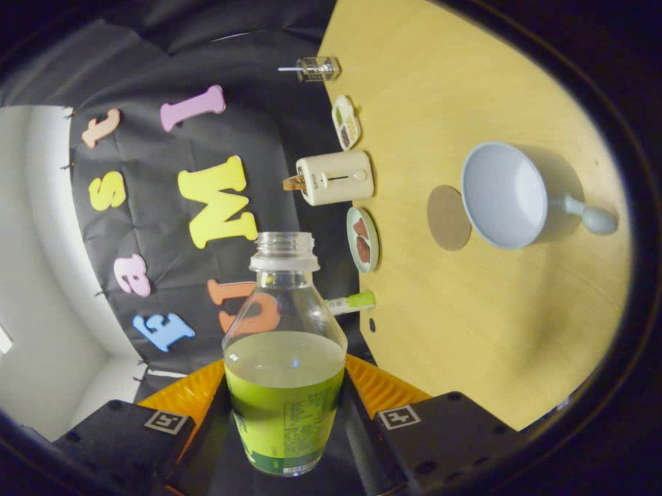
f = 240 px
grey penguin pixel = can't see any grey penguin
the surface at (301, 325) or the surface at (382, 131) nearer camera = the surface at (301, 325)
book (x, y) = can't see any book
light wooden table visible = yep
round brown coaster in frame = yep
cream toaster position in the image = (336, 177)
